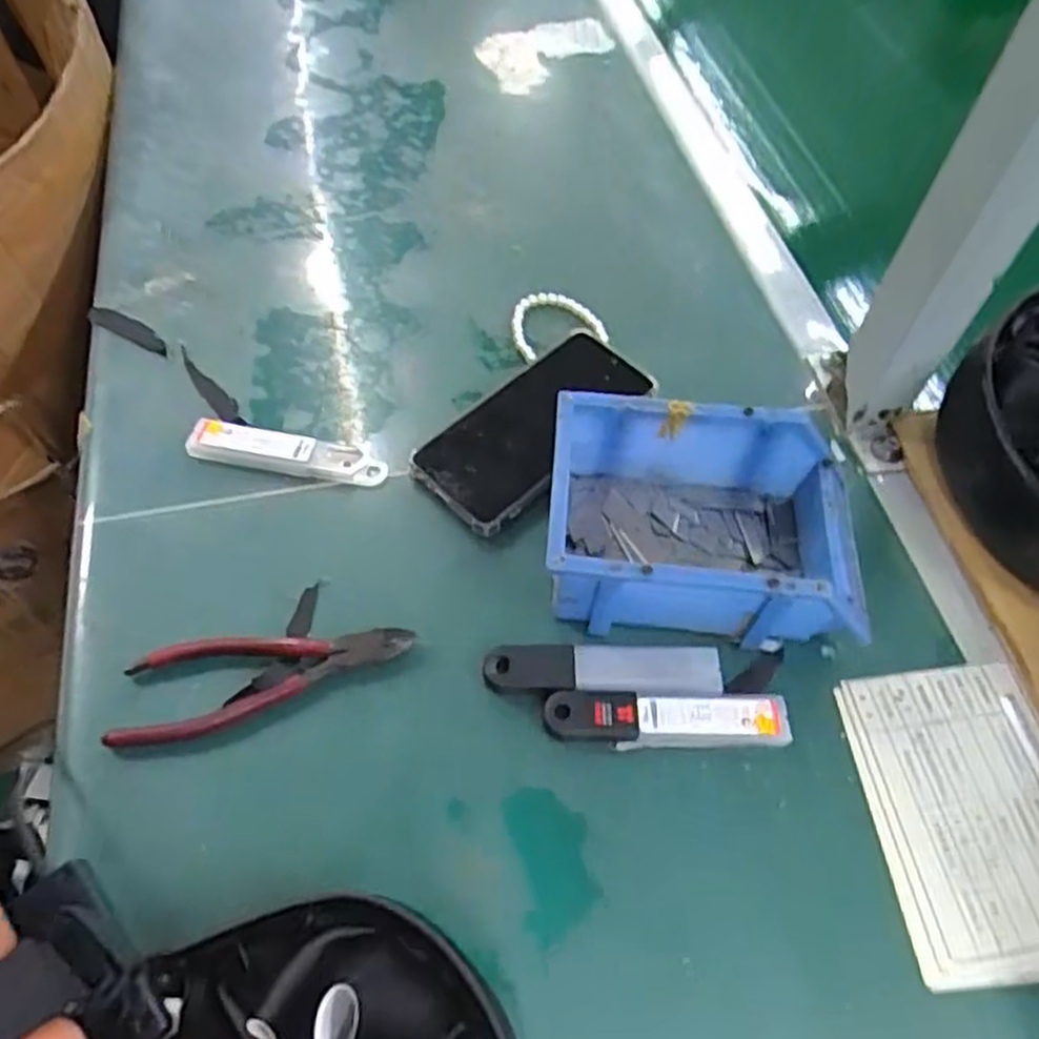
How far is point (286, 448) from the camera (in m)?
0.507
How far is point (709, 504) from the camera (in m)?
0.419
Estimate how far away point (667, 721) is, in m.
0.421
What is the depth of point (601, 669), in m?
0.433
